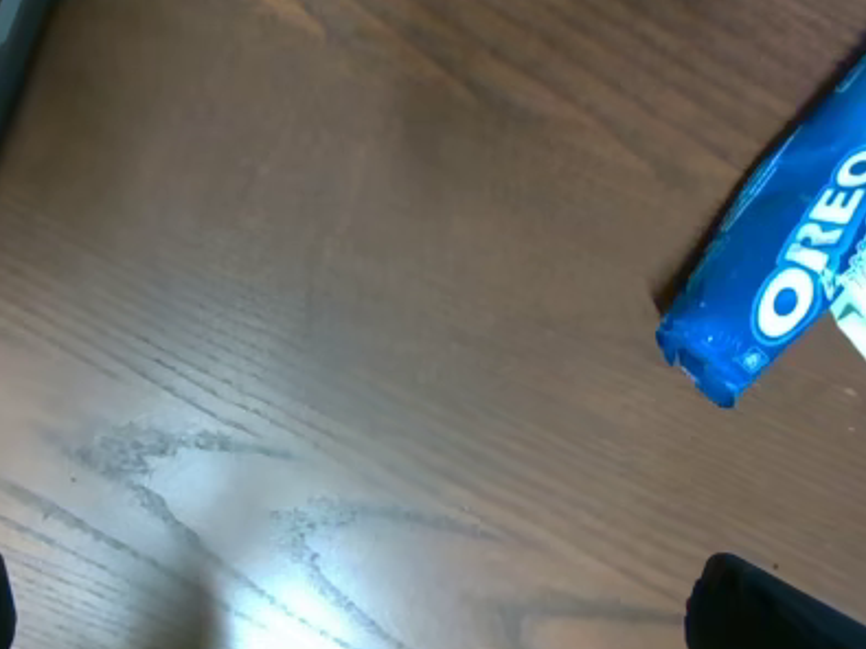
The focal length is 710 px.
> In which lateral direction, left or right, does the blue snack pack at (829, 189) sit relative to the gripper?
Easy: right.
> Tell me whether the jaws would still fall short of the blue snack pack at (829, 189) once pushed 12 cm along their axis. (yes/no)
Yes.
